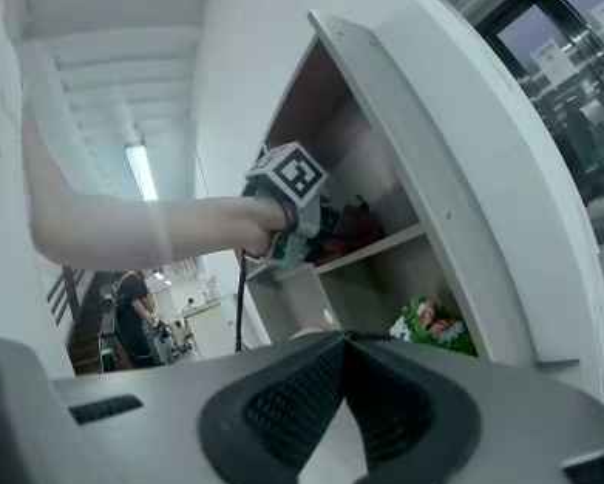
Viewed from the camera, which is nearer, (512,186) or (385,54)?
(512,186)

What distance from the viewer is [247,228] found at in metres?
0.28

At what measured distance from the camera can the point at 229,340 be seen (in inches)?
70.39

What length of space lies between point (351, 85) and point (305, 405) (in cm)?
28.5

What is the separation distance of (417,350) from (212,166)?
181.7cm

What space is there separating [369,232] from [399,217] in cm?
6.2

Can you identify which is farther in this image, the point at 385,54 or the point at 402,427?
the point at 385,54

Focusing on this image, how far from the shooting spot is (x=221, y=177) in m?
1.47

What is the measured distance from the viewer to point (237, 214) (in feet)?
0.90

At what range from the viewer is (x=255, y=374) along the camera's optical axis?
75 mm

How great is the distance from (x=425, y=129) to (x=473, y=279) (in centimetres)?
19.6

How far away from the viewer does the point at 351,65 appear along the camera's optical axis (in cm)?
22.4

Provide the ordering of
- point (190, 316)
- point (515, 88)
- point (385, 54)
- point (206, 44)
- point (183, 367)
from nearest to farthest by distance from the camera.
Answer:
point (183, 367)
point (515, 88)
point (385, 54)
point (206, 44)
point (190, 316)

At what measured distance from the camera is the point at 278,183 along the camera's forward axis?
0.27 metres

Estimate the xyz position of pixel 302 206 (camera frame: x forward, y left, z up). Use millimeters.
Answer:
(282, 1, 43)

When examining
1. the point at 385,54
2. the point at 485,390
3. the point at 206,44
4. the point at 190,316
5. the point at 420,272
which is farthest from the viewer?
the point at 190,316

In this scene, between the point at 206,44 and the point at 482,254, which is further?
the point at 206,44

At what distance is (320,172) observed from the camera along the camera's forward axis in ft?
0.98

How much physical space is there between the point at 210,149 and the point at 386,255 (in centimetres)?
155.2

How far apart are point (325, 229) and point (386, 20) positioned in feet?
1.18

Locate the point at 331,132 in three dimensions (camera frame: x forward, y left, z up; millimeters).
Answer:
(463, -58, 236)

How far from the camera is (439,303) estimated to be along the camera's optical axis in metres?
0.37

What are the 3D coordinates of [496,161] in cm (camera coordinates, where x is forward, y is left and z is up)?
(21.9, -24.4, 9.8)
